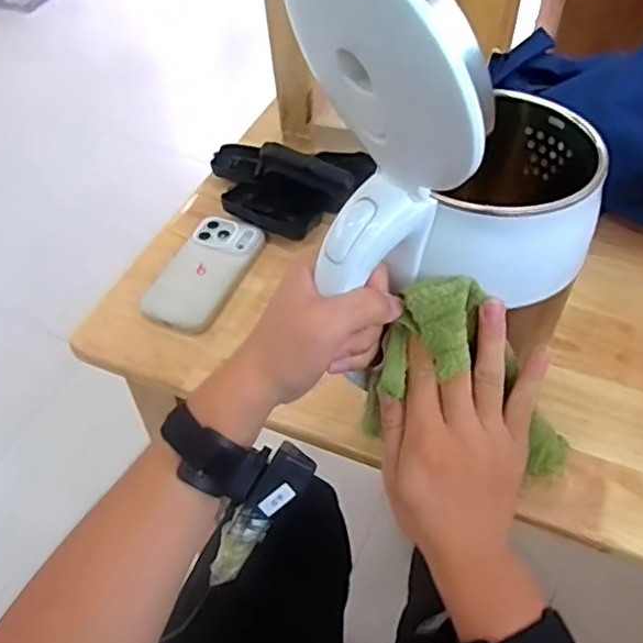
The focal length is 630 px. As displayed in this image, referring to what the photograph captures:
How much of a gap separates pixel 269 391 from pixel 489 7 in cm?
43.1

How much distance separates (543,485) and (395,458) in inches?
5.82

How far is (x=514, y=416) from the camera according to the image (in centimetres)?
41.2

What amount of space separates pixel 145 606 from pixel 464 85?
0.331m

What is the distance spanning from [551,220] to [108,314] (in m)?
0.412

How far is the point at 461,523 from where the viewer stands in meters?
0.403

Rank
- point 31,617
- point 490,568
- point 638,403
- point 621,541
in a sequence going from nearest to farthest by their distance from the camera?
point 31,617 < point 490,568 < point 621,541 < point 638,403

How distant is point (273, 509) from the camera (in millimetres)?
409

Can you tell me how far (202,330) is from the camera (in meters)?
0.603

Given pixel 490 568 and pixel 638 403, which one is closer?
pixel 490 568

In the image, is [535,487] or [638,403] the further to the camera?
[638,403]

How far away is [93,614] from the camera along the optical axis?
35.9cm

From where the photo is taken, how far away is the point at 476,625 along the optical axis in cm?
38.4

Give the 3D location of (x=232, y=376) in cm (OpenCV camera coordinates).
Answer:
(-5.6, 3.6, 38.8)

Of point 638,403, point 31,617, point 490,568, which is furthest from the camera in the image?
point 638,403

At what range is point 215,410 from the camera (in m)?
0.387

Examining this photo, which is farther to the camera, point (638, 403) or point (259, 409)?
point (638, 403)

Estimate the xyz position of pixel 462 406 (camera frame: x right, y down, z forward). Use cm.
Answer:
(8.9, 5.6, 40.3)

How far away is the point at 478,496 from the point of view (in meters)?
0.406

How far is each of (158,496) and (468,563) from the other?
0.655 ft

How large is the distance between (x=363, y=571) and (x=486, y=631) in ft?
2.840

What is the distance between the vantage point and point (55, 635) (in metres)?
0.352

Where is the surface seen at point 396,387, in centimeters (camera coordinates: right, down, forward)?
(4.8, 4.5, 40.9)
